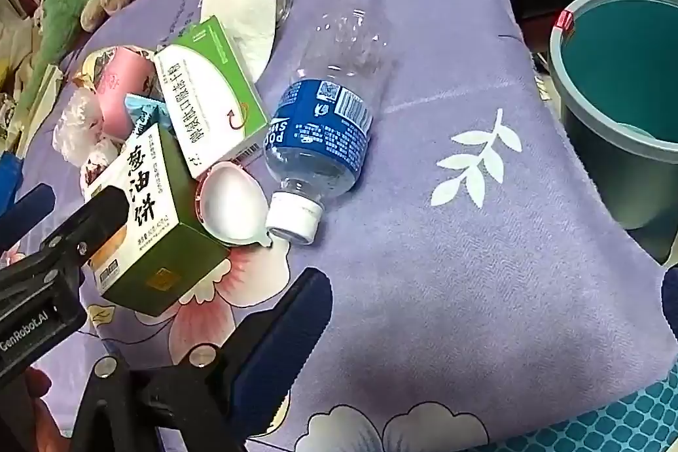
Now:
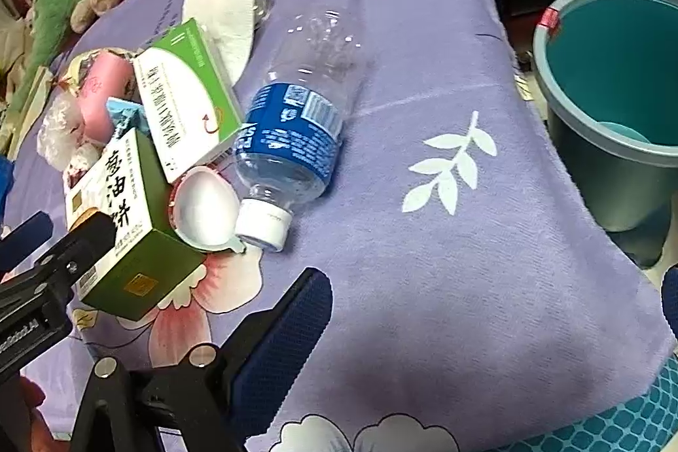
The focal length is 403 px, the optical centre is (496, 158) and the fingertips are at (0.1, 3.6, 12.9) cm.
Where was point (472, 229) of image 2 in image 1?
[500, 222]
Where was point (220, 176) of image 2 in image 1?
[244, 172]
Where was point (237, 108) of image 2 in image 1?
[262, 105]
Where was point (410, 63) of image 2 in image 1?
[435, 62]
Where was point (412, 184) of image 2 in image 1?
[440, 179]
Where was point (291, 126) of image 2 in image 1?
[324, 121]
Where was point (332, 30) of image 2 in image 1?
[359, 29]
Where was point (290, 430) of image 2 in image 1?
[317, 421]
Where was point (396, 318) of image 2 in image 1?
[428, 308]
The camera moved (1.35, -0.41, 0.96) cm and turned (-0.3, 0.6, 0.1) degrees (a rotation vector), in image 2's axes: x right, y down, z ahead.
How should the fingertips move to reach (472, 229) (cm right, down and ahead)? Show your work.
Same point in image 1: (500, 222)
Lens distortion: small
Without the rotation = (500, 222) rotated by (0.3, -0.6, -0.1) degrees = (496, 220)
Parallax in x = 496 - 472 = 24 px
Pixels from centre = 496 - 496 = 0 px
Depth = (focal length * move right - pixels from centre * move ahead) / parallax = (403 * 1.35 - 0 * 0.96) / 24 = (544.05 - 0) / 24 = 544.05 / 24 = 22.7 cm
Right of the camera = (x - centre x) * depth / focal length = (472 - 496) * 22.7 / 403 = -1.4 cm
Down from the camera = (y - centre y) * depth / focal length = (229 - 158) * 22.7 / 403 = 4.0 cm
Offset = (right, down, depth) - fingertips = (-1.4, 4.0, 22.7) - (0.1, 3.6, 12.9) = (-1.5, 0.4, 9.8) cm
Between the fingers? no
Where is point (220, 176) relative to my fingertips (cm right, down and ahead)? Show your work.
Same point in image 1: (244, 172)
Lens distortion: too large to triangulate
Depth by eye: about 23.9 cm
Right of the camera: about -19.8 cm
Down from the camera: about 1.3 cm
Offset = (right, down, depth) - fingertips = (-19.8, 1.3, 23.9) - (0.1, 3.6, 12.9) = (-19.9, -2.3, 11.0) cm
Between the fingers? no
